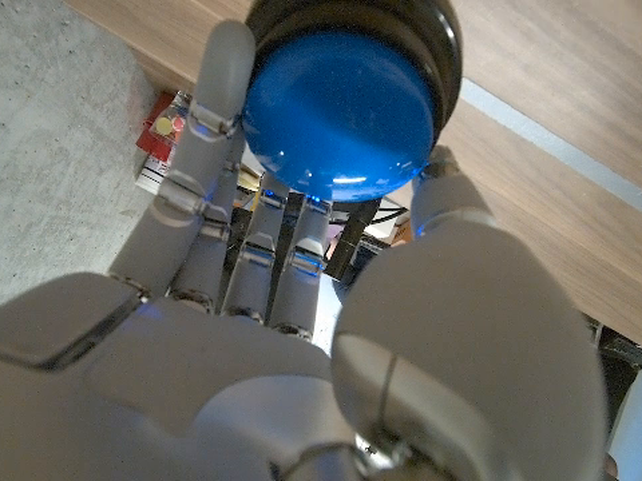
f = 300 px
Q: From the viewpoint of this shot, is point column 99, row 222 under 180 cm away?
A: Yes
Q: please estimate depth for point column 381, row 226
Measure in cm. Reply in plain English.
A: Point column 381, row 226 has a depth from the camera of 65.1 cm.
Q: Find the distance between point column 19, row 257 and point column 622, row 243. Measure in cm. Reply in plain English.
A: In the real scene, point column 19, row 257 and point column 622, row 243 are separated by 89.5 cm, point to point.
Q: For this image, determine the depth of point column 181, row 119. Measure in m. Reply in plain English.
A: Measured from the camera, point column 181, row 119 is 0.622 m away.
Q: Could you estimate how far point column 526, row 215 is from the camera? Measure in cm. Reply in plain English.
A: The z-distance from the camera to point column 526, row 215 is 35.8 cm.
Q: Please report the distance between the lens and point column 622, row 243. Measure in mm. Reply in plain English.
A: Point column 622, row 243 sits 327 mm from the camera.
